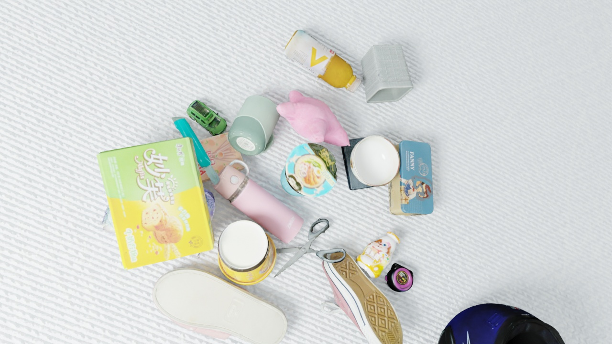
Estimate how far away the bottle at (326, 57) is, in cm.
101.0
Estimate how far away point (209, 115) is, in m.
0.916
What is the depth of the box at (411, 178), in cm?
102.0
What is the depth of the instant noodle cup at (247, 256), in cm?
85.5
